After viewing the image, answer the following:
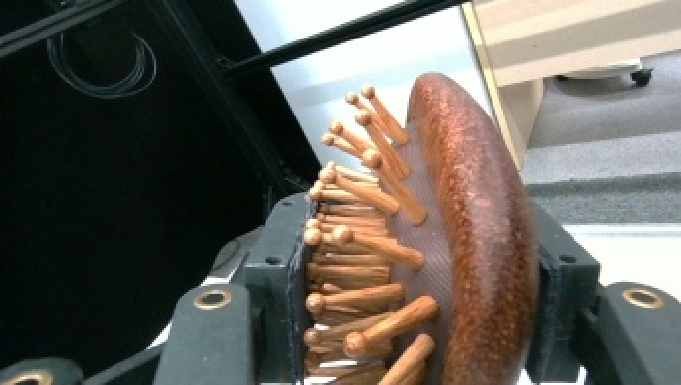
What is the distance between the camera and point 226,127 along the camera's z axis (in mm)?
1522

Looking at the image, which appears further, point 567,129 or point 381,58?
point 567,129

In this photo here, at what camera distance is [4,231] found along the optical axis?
3.545ft

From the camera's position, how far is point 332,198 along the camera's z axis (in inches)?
4.87

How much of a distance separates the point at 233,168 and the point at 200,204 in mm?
175

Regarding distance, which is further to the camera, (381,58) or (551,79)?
(551,79)

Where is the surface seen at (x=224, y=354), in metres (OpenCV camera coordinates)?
(-0.017, 0.024, 0.064)

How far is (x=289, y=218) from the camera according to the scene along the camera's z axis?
0.363 ft

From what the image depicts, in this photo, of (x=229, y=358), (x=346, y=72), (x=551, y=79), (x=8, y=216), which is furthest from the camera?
(x=551, y=79)

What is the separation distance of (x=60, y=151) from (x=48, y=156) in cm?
3.2

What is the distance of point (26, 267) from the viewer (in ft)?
3.648

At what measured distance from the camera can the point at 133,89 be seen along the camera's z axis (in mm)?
1320

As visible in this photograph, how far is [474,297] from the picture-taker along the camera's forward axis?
0.068 metres

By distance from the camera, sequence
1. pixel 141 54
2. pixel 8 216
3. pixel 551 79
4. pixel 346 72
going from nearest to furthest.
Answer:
pixel 8 216 → pixel 141 54 → pixel 346 72 → pixel 551 79

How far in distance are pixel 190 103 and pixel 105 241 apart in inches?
19.67

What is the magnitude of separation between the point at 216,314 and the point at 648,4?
129.1cm

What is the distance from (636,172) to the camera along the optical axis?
1.200m

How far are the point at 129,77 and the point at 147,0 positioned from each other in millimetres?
225

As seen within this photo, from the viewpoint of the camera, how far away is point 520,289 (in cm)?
6.8

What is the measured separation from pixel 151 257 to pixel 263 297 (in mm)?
1405

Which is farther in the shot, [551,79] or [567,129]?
[551,79]

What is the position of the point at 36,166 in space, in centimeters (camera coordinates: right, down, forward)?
(-77.6, -6.5, 113.8)

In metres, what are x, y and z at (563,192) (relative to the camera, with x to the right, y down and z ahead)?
(0.688, 0.000, 1.276)
